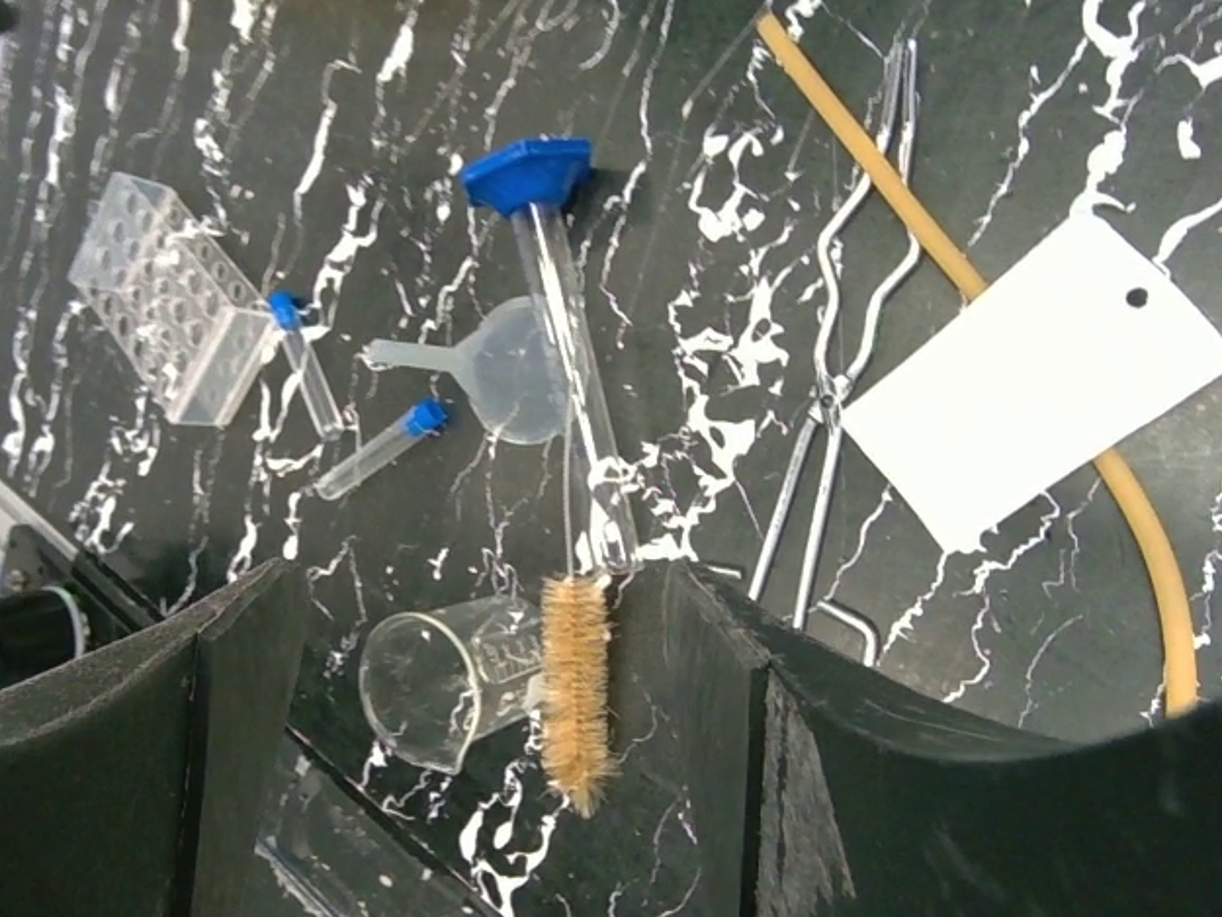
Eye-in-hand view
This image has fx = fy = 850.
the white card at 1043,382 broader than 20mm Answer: yep
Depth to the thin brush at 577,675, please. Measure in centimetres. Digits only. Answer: 33.4
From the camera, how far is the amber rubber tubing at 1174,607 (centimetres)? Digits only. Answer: 24.6
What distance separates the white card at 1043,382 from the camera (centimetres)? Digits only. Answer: 25.7
